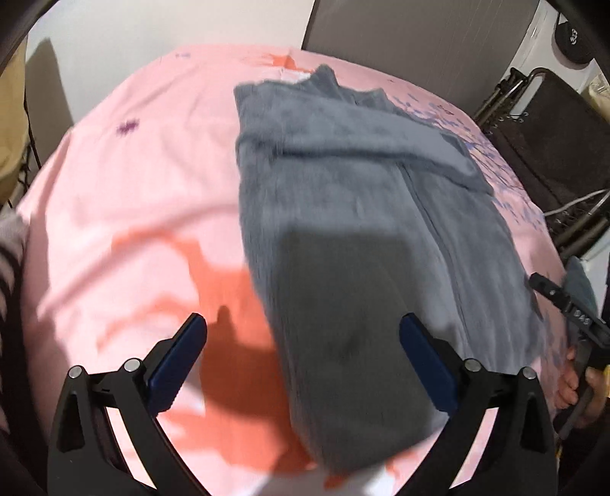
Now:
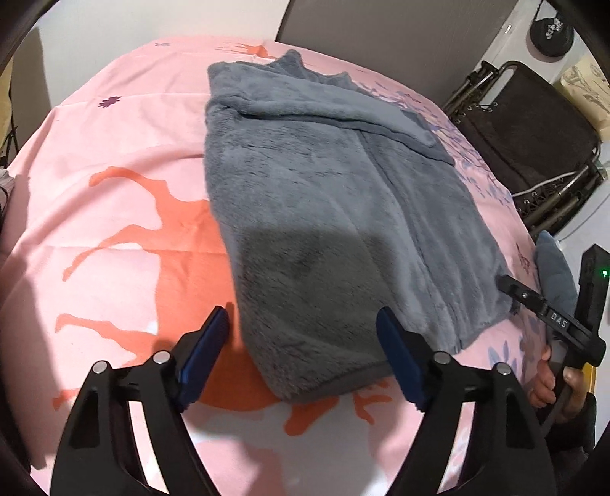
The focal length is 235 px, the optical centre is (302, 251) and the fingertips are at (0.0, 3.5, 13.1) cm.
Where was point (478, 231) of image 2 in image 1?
[515, 273]
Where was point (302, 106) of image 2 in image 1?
[344, 143]
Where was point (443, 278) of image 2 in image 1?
[479, 339]
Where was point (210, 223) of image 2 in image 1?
[252, 297]
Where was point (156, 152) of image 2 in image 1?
[185, 206]
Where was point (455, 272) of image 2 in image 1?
[491, 330]
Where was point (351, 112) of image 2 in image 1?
[395, 146]
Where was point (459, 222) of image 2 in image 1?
[499, 268]
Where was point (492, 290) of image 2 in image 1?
[522, 341]
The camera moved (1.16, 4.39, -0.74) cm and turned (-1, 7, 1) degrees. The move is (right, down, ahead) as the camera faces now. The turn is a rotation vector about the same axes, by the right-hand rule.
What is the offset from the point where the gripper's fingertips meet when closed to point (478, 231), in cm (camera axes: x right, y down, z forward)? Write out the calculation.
Same point in image 1: (515, 273)
Lens distortion: too large to triangulate
Depth by eye ≈ 22.8 cm
Right of the camera ≈ 21.6 cm
Down from the camera ≈ -2.5 cm
From the fingertips = (right, down, depth) - fingertips = (21.6, -2.5, 22.8) - (0.0, 3.5, 13.1) = (21.6, -6.0, 9.7) cm
Between the fingers? no
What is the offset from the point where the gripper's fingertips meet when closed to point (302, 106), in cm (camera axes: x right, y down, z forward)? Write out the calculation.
Same point in image 1: (344, 143)
Lens distortion: too large to triangulate
Depth by eye ≈ 21.6 cm
Right of the camera ≈ 0.0 cm
Down from the camera ≈ -15.3 cm
From the fingertips = (right, down, depth) - fingertips = (0.0, -15.3, 21.6) - (0.0, 3.5, 13.1) = (0.0, -18.8, 8.5) cm
Between the fingers? no
